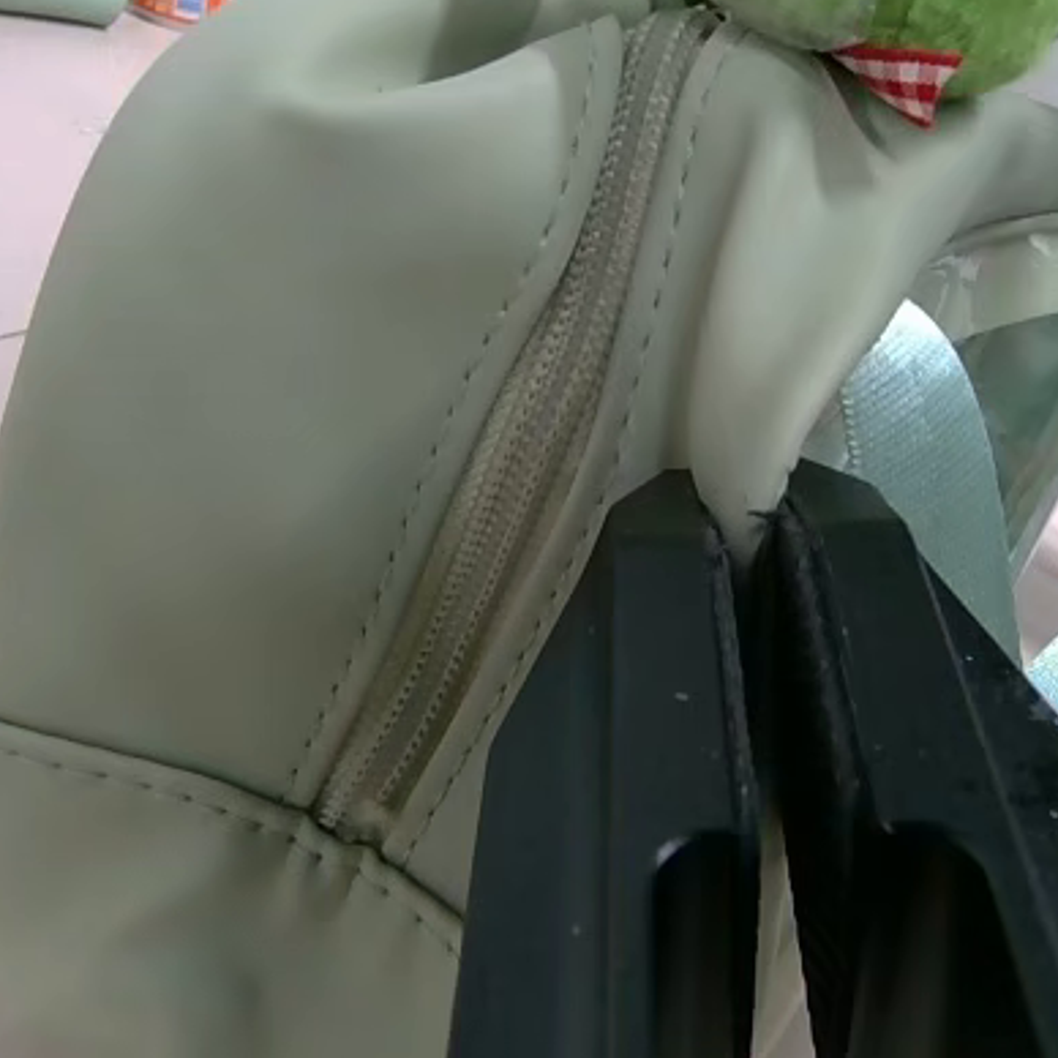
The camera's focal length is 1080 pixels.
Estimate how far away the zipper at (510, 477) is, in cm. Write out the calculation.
True size ≈ 8.5 cm
Edge pixels: (365, 837), (700, 11)
Size in pixels = √((700 − 365)² + (837 − 11)²) = 891 px
Distance = focal length × true size / size in pixels = 1080 × 8.5 / 891 = 10.3 cm
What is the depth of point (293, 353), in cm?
10.0
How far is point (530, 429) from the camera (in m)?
0.098
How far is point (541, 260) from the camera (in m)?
0.097
